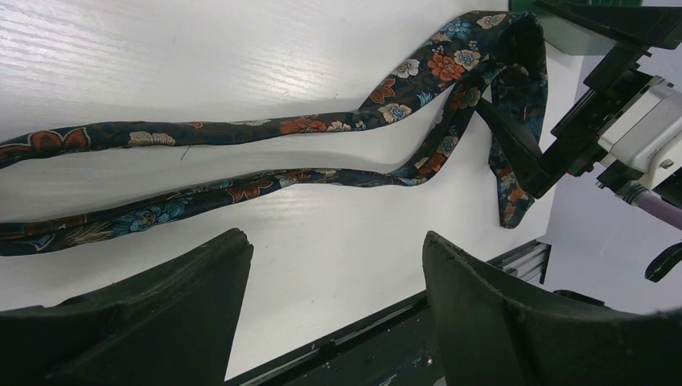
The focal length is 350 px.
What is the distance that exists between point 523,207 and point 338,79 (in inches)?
16.67

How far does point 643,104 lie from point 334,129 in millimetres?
182

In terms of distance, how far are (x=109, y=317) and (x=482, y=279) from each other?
0.083 meters

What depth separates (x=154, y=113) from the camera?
0.167 metres

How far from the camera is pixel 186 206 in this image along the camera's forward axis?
0.178 meters

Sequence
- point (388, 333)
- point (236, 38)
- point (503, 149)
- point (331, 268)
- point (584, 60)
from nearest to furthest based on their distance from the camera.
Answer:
point (236, 38), point (331, 268), point (503, 149), point (388, 333), point (584, 60)

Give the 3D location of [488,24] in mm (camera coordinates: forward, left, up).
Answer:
(310, -128, 155)

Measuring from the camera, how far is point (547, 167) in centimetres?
27.6

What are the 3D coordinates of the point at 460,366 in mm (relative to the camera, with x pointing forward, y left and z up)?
(98, -32, -48)

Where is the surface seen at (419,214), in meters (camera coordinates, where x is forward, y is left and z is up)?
(0.358, -0.075, -0.018)

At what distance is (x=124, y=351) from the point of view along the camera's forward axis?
2.63 inches

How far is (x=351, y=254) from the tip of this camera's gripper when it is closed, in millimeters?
149

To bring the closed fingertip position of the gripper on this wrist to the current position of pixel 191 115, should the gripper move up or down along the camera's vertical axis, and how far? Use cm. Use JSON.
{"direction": "up", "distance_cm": 5.9}

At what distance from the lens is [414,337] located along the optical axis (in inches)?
16.11

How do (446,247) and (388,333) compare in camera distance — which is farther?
(388,333)

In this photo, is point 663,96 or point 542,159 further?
point 542,159

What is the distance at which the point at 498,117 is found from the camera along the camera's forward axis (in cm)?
31.4

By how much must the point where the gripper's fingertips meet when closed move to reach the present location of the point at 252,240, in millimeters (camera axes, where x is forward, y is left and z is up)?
(73, 55, -11)

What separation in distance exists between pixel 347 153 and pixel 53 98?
173mm

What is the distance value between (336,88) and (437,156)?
0.412 ft

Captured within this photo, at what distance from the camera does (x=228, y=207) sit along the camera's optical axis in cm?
20.5

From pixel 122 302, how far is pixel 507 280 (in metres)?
0.090

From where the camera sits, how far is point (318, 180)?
235mm

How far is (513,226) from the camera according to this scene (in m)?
0.552

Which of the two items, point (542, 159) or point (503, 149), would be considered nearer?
point (542, 159)

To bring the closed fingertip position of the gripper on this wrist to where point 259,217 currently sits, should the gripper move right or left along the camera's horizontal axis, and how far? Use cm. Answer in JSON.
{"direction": "left", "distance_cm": 5.0}

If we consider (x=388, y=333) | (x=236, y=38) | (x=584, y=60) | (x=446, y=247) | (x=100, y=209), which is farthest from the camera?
(x=584, y=60)
